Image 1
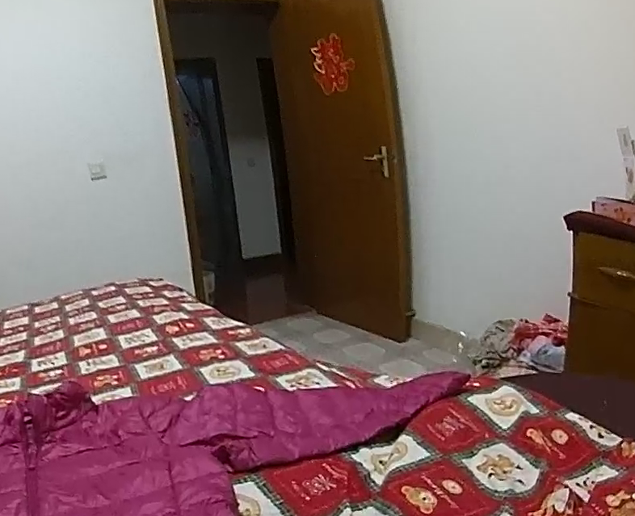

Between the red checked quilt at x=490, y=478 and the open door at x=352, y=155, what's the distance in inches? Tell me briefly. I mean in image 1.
Around 95.5 inches, point to point.

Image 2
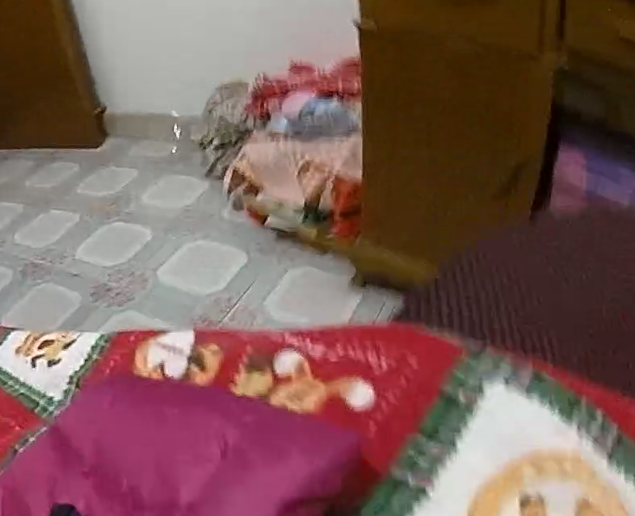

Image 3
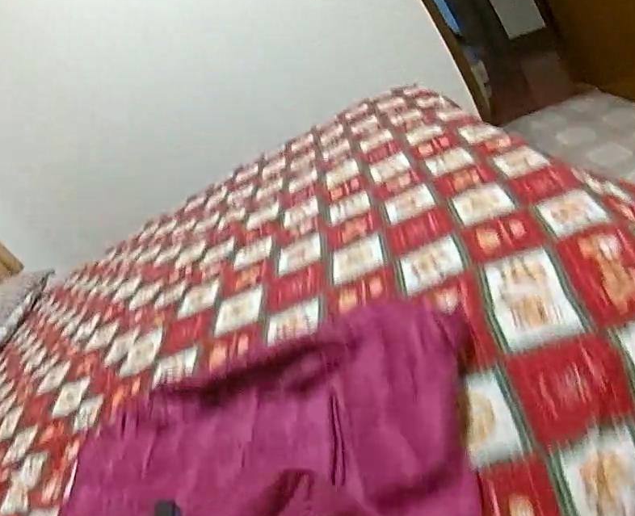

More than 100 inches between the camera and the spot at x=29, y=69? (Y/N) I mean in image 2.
N

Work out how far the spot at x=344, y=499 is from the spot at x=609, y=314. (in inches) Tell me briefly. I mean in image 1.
About 40.7 inches, straight-line.

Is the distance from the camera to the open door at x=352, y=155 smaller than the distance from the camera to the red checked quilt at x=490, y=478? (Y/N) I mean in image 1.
N

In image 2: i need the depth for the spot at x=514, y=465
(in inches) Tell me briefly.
Roughly 5.3 inches.

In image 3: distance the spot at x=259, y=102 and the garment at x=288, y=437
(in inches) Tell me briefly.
Around 87.1 inches.

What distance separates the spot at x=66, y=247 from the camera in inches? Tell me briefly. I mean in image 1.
92.2 inches.

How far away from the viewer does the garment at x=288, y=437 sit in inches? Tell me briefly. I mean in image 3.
15.5 inches from the camera.

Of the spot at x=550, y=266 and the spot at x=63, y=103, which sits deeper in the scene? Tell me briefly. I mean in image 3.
That's the spot at x=63, y=103.

